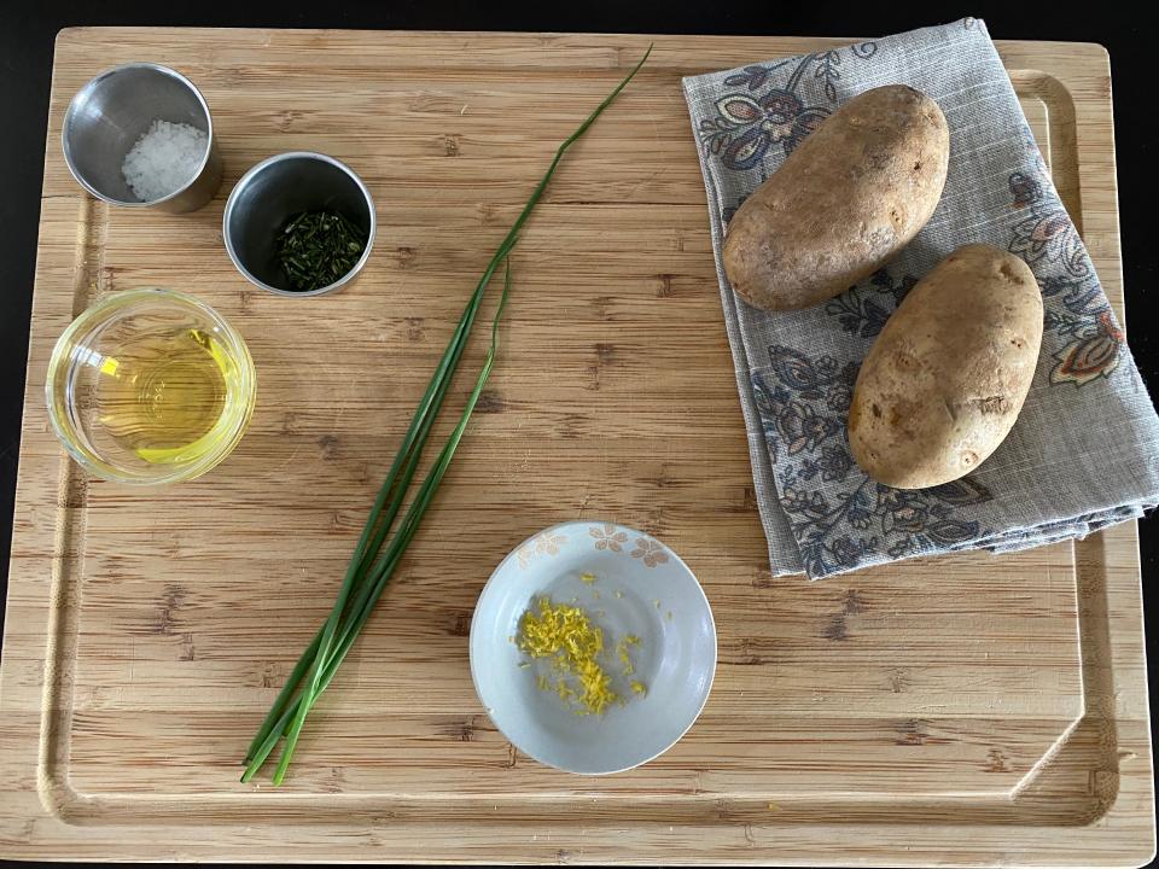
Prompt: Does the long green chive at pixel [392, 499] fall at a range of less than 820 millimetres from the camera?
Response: Yes

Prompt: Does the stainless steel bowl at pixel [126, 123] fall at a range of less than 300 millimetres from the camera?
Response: No

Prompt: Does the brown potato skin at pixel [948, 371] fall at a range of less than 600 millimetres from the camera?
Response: Yes

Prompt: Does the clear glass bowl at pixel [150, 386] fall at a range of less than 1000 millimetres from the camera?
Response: Yes

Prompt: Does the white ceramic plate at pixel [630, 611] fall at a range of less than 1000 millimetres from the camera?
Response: Yes

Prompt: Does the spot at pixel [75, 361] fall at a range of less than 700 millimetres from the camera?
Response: Yes

